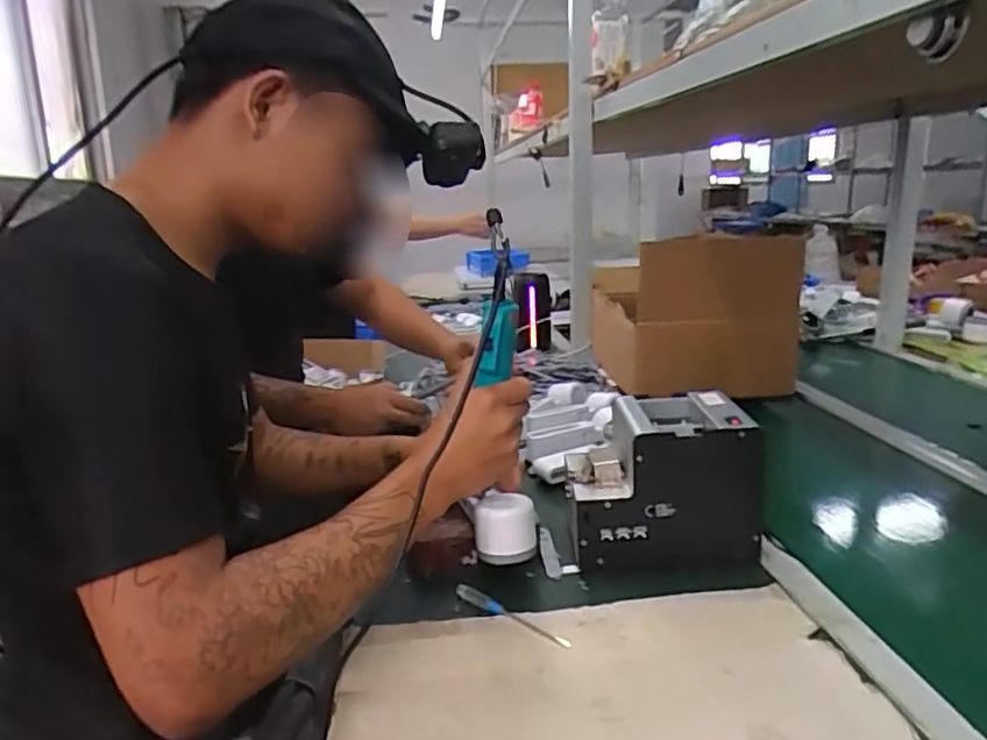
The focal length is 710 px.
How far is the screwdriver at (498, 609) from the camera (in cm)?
63.3
